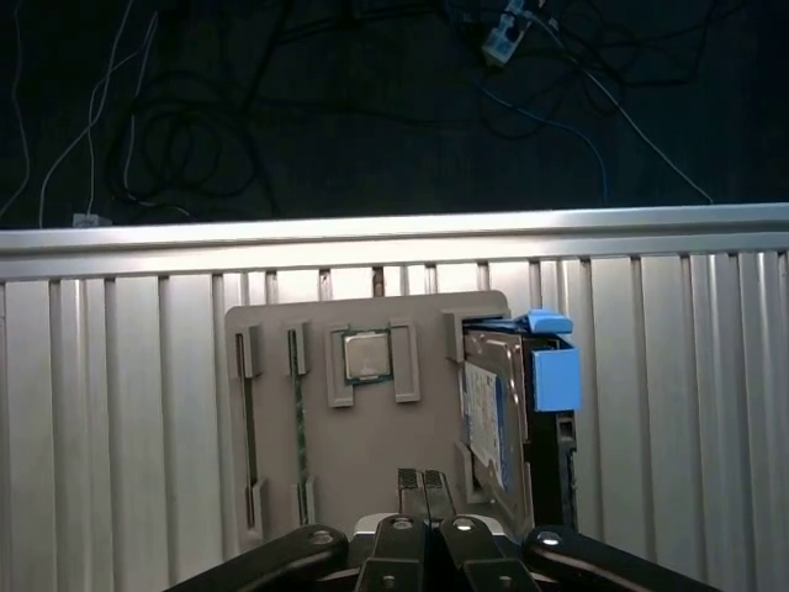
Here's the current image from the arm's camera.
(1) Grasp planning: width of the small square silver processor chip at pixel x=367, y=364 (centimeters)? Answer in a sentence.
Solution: It's about 3.1 cm across.
